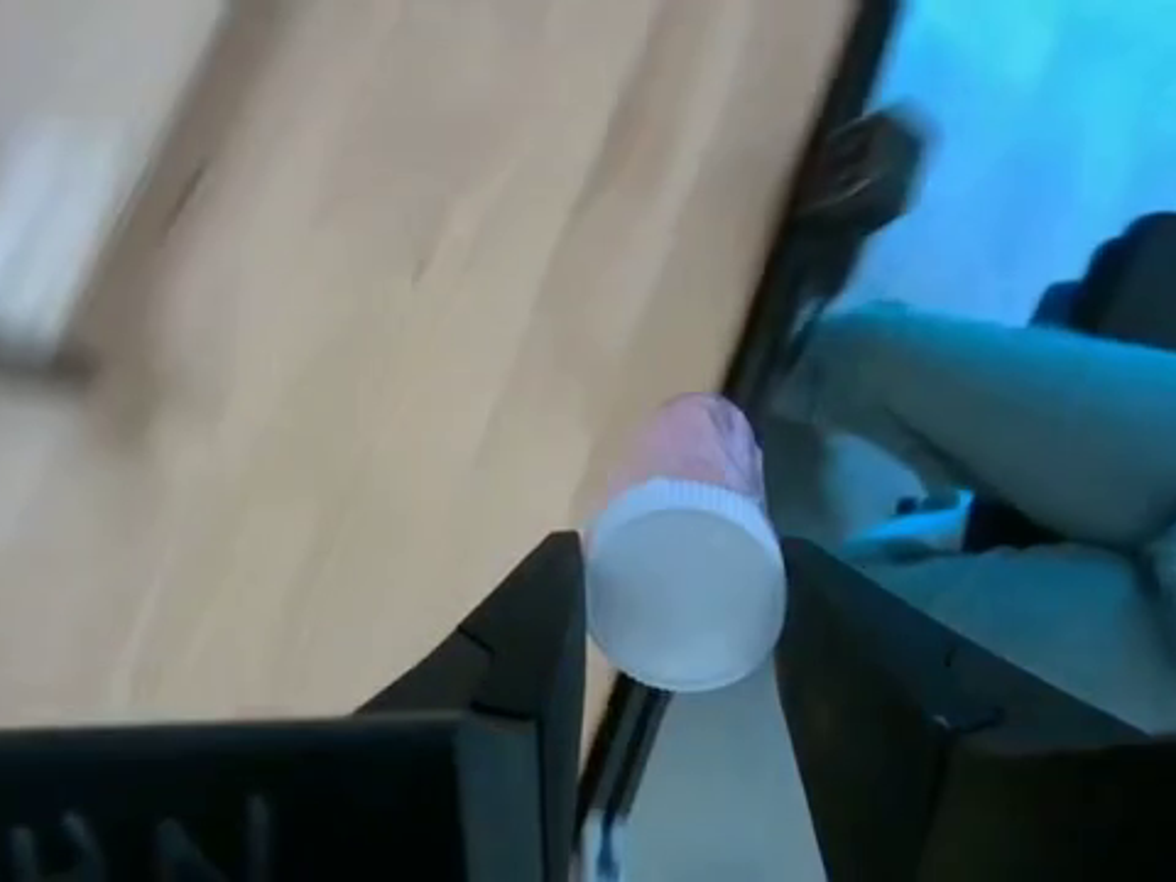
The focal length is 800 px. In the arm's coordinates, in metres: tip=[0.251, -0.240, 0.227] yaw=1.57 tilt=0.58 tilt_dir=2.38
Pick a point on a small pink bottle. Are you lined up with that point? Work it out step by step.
Small pink bottle: at (687, 491)
Where the gripper would land: (688, 586)
Gap right in the image ~ -0.007 m
Gap up in the image ~ 0.013 m
Image right, in the arm's axes = (cos(yaw), sin(yaw)) = (cos(1.57), sin(1.57)) = (0.001, 1.000)
Image up, in the arm's axes = (-sin(yaw), cos(yaw)) = (-1.000, 0.001)
Move = gap right * image right + gap up * image up = -0.007 * (0.001, 1.000) + 0.013 * (-1.000, 0.001) = (-0.013, -0.007) m
New position = tip + move = (0.251, -0.240) + (-0.013, -0.007) = (0.238, -0.247) m
Distance to move = sqrt((-0.013)**2 + (-0.007)**2) = 0.015 m
Lined up (within 0.02 m)? 0.015 < 0.02, so yes
